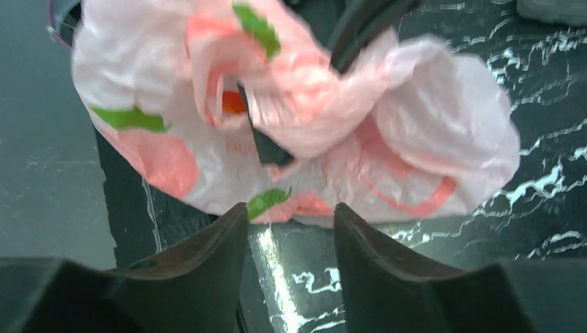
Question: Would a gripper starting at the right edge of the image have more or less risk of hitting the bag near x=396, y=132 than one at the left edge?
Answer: more

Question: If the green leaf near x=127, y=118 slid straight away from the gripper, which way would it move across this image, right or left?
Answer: left

